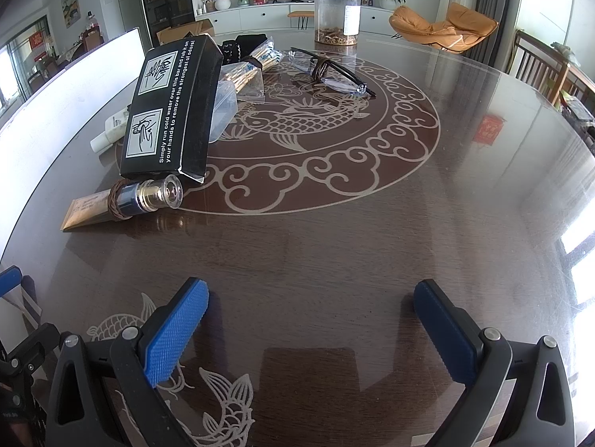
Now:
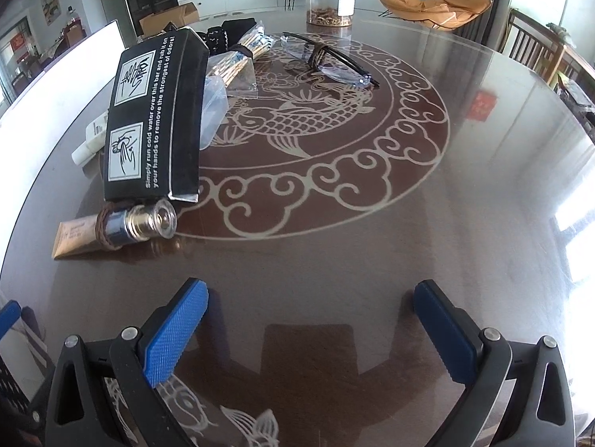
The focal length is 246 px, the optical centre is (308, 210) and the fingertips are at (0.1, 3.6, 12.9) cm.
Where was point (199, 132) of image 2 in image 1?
[209, 127]
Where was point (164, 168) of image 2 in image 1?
[177, 148]
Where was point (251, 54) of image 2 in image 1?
[261, 65]
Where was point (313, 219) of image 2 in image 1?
[305, 200]
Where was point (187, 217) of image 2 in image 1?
[192, 196]
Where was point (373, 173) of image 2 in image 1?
[362, 166]
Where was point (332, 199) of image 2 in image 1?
[323, 185]
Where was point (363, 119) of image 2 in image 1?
[358, 122]
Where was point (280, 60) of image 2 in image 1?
[287, 73]
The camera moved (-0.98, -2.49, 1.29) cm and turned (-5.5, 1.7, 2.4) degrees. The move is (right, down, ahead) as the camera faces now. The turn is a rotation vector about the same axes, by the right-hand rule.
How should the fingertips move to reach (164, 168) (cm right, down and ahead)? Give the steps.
Same point in image 1: (177, 148)
Lens distortion: too large to triangulate
Depth ≈ 10.8 cm
Right of the camera ≈ -7.3 cm
Down from the camera ≈ -2.1 cm
From the fingertips = (right, down, depth) - fingertips = (-7.3, -2.1, 10.8) - (0.1, 3.6, 12.9) = (-7.4, -5.7, -2.1) cm
Is that point where the fingertips would close? no
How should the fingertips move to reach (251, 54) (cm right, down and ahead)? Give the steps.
Same point in image 1: (261, 65)
Lens distortion: too large to triangulate
Depth ≈ 21.5 cm
Right of the camera ≈ -6.1 cm
Down from the camera ≈ -16.4 cm
From the fingertips = (right, down, depth) - fingertips = (-6.1, -16.4, 21.5) - (0.1, 3.6, 12.9) = (-6.2, -20.0, 8.6) cm
Is that point where the fingertips would close? no
